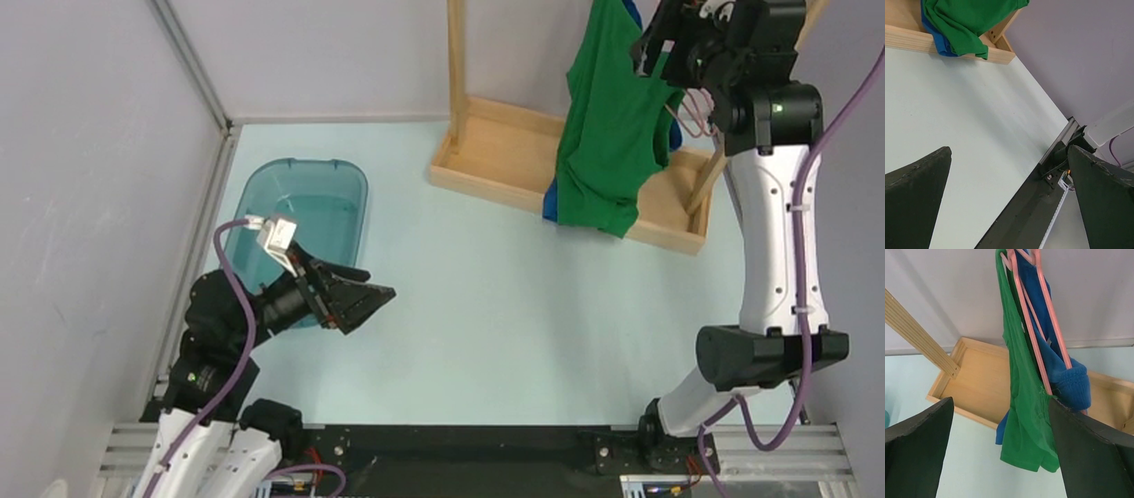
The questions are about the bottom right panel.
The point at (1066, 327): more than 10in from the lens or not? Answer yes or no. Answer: yes
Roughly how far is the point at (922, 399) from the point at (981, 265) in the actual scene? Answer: about 18.2in
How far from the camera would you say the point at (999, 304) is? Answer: about 21.1in
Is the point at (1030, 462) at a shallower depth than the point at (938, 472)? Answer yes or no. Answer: no
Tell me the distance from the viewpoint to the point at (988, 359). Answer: about 26.8in
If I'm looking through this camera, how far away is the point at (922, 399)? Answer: about 26.4in
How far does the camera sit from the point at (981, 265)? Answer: about 16.9in
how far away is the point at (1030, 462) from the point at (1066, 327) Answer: about 15.3in
